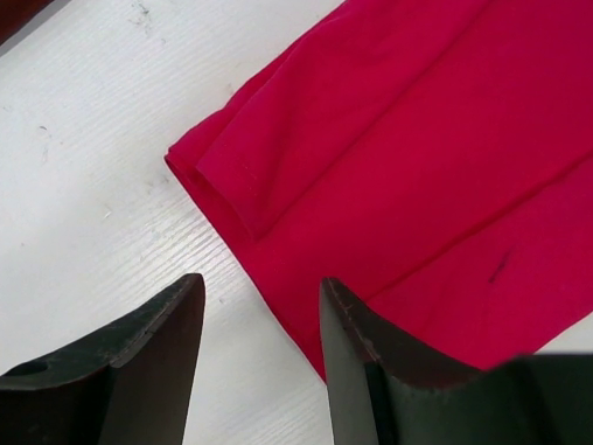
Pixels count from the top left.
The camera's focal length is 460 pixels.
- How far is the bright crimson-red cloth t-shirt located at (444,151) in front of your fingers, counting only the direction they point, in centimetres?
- approximately 12.8 centimetres
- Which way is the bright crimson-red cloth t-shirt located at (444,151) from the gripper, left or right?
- right
